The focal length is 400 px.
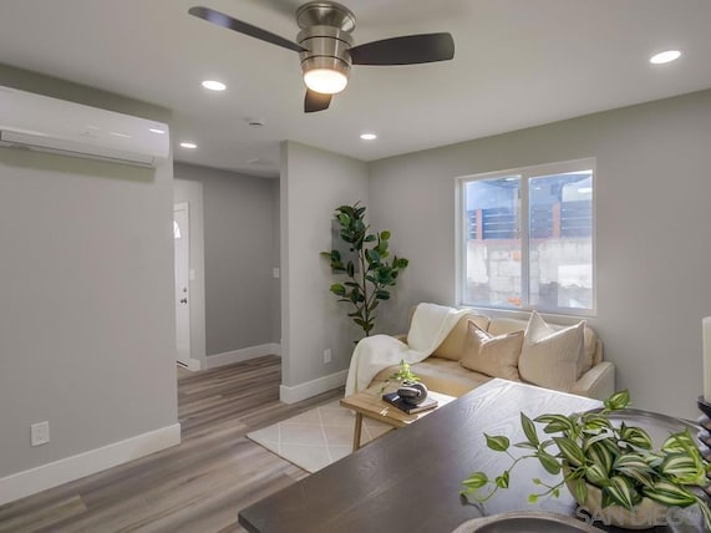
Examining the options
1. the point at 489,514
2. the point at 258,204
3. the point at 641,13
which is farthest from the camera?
the point at 258,204

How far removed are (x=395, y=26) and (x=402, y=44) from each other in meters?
0.36

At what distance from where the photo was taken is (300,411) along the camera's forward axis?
11.8 ft

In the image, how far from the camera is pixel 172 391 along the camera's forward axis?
3.00 m

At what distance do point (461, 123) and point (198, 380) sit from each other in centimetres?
388

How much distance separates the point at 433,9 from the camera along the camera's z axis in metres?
1.75

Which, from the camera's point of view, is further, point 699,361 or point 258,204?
point 258,204

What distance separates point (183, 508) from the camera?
227 cm

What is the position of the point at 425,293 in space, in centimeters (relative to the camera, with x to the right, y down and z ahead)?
(74, 28, 418)

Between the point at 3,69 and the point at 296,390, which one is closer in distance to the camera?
the point at 3,69

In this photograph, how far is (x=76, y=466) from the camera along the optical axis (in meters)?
2.55

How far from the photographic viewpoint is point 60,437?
8.24 ft

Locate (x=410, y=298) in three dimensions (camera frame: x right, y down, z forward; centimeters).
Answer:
(60, 35, 432)

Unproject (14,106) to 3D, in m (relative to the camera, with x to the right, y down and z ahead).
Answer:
(-1.82, -0.86, 2.18)

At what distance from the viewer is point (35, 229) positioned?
7.92 feet

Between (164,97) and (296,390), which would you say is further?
(296,390)

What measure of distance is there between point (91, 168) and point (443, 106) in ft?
7.97

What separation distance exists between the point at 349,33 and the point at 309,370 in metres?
3.04

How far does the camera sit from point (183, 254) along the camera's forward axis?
5.22 metres

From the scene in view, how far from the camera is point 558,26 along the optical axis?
1857mm

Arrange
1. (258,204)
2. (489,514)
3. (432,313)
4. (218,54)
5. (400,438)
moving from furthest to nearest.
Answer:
(258,204)
(432,313)
(218,54)
(400,438)
(489,514)

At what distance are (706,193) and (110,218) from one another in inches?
157

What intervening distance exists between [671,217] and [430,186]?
2068 mm
